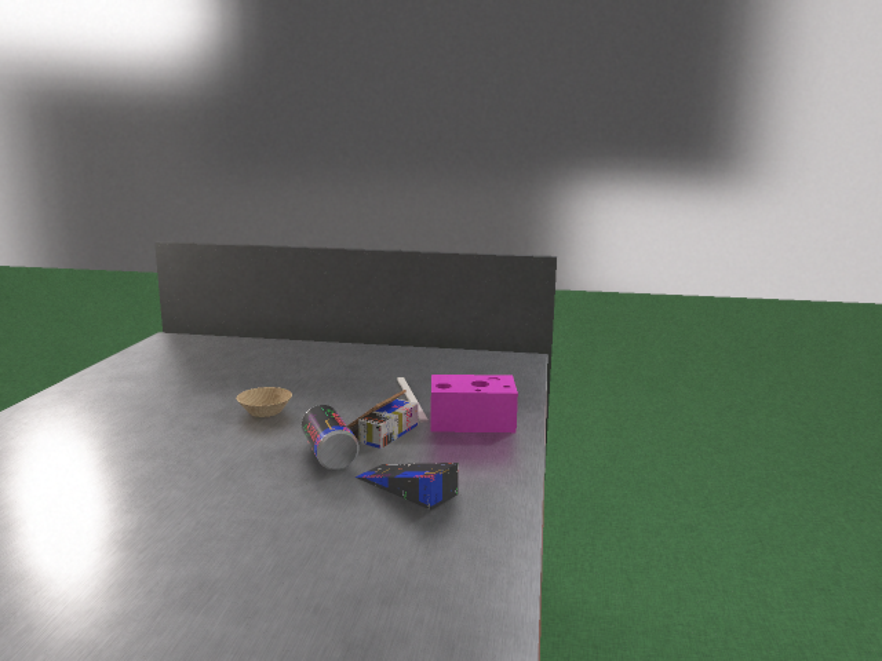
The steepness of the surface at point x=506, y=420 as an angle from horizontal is 90°.
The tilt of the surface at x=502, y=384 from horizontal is 1°.
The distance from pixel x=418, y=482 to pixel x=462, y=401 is 269 millimetres.
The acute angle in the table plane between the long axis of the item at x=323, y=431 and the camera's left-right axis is 68°.
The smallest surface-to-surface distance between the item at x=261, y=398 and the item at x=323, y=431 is 124 millimetres.
